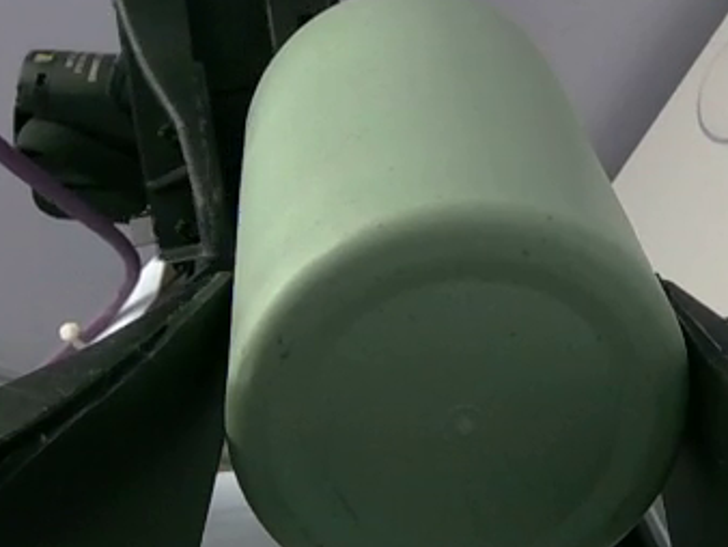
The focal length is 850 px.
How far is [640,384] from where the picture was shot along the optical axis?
0.350ft

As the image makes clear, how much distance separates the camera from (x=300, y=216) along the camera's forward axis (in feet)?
0.367

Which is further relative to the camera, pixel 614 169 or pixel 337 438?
pixel 614 169

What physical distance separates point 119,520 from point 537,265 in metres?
0.057

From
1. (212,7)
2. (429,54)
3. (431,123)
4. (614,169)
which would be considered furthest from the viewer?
(614,169)

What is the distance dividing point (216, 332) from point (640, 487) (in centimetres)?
6.7

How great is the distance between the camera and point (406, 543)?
120 mm

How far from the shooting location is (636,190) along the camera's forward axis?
70.0 centimetres

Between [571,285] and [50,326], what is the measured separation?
754 millimetres

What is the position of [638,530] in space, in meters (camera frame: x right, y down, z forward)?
(0.182, 0.171, 0.561)

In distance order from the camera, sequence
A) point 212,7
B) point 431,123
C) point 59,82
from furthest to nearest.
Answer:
point 59,82 → point 212,7 → point 431,123

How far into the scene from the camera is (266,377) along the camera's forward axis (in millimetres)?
107

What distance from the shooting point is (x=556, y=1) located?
68.0 centimetres

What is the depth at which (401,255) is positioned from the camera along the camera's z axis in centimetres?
10.0

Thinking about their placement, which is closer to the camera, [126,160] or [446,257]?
[446,257]

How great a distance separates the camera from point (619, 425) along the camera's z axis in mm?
109

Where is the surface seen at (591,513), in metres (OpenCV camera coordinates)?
(0.031, 0.033, 0.117)

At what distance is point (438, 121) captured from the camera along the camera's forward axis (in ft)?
0.386

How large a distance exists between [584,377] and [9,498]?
0.064 meters

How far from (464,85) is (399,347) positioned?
46 millimetres

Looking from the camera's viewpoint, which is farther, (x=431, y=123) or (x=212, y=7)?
(x=212, y=7)

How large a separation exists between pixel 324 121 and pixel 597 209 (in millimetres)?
45

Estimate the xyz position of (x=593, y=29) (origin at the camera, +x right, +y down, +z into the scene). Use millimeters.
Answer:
(196, -209, 696)
